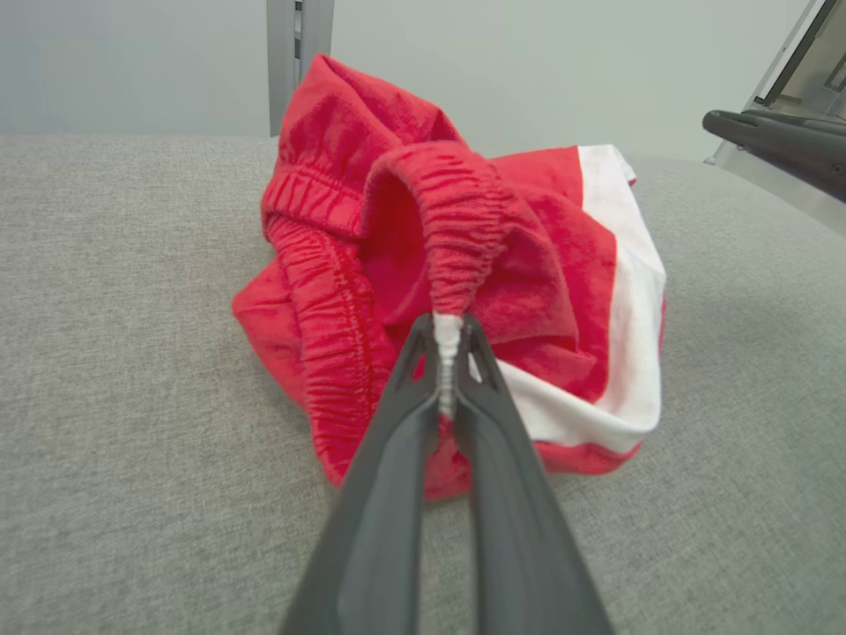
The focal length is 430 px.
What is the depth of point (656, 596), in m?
0.132
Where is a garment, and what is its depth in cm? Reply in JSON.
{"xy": [455, 227], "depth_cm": 9.2}
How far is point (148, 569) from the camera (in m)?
0.106
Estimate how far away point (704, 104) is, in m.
0.890
